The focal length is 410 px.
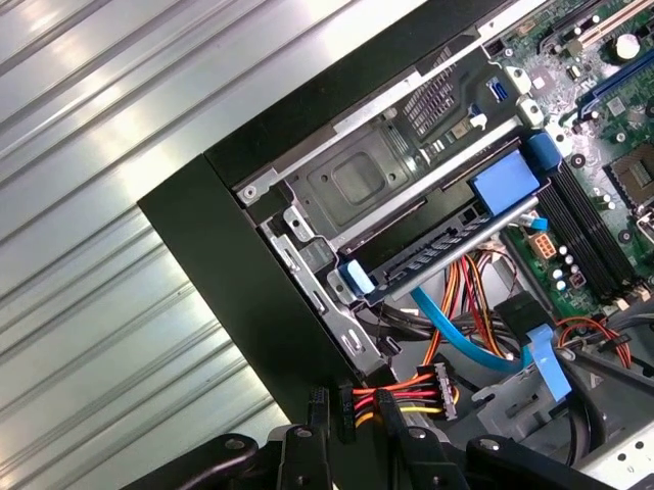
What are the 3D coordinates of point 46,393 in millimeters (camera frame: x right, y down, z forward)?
(-241, 123, 343)

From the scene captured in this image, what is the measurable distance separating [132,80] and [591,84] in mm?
379

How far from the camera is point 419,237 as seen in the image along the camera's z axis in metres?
0.192

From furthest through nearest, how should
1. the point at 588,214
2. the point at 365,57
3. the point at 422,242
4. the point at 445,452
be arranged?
the point at 588,214 → the point at 422,242 → the point at 365,57 → the point at 445,452

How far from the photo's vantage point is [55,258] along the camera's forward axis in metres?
0.341

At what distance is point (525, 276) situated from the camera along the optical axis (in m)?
0.339

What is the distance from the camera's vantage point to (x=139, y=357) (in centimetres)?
34.4

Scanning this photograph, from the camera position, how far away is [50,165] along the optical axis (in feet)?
1.108

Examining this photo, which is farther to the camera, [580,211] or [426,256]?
[580,211]

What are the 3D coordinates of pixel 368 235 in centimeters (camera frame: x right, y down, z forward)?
(2.0, -0.7, 19.4)

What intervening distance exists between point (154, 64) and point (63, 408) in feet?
0.997

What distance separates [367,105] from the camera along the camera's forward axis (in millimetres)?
175

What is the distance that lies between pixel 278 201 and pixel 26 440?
34.5 cm

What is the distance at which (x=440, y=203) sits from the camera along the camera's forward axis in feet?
0.631

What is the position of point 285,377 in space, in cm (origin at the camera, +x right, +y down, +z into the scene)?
(-1.8, 5.5, 17.4)

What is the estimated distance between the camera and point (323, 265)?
0.193 metres

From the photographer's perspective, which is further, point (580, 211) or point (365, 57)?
point (580, 211)

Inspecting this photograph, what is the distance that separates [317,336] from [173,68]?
0.280 meters

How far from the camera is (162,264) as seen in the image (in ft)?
1.127

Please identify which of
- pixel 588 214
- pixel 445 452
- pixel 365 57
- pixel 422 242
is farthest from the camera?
pixel 588 214

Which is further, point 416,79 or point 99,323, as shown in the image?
point 99,323

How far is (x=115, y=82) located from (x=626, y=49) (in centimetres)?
41.8

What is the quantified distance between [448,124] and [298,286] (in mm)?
156
